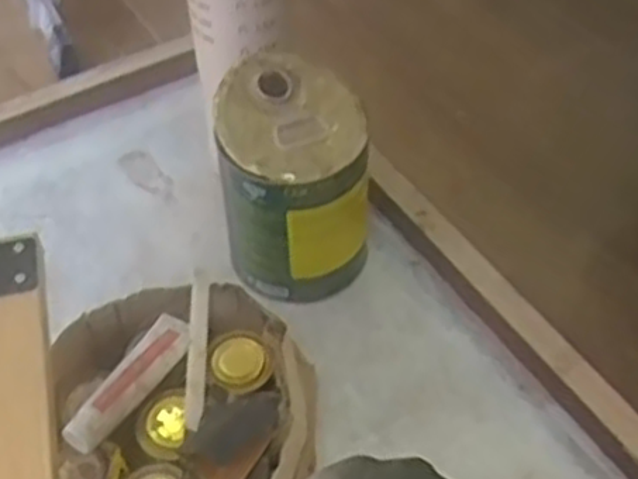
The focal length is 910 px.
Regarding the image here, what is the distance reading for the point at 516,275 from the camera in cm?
161.2

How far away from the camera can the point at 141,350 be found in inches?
34.58

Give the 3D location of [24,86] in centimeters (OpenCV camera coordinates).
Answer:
(-60.4, -31.4, 188.7)

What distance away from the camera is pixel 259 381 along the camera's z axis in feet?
2.892

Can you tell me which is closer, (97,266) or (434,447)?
(434,447)

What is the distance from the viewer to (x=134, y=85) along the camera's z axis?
4.092 feet

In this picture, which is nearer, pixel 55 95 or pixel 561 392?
pixel 561 392

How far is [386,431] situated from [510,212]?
81.8cm

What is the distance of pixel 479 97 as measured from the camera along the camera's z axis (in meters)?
1.867

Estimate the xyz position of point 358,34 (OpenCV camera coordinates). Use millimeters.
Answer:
(86, -446, 1988)

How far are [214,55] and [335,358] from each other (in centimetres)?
36.4

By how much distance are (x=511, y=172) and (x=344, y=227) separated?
0.797 meters

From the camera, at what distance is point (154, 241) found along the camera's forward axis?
110.8 cm

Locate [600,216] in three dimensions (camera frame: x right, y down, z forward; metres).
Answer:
(0.511, -0.042, 1.648)

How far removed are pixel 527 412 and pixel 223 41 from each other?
0.513 m

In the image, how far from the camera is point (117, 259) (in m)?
1.090

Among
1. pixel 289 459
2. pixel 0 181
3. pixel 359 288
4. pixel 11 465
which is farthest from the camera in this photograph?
pixel 0 181

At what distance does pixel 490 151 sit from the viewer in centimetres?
173.1

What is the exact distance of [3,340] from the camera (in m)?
0.566

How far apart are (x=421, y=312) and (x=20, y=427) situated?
0.579 m

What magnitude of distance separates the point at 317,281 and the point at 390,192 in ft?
0.497

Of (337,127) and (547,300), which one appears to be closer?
(337,127)

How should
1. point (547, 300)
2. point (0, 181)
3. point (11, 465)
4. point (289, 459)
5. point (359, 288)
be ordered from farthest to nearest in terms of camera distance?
1. point (547, 300)
2. point (0, 181)
3. point (359, 288)
4. point (289, 459)
5. point (11, 465)
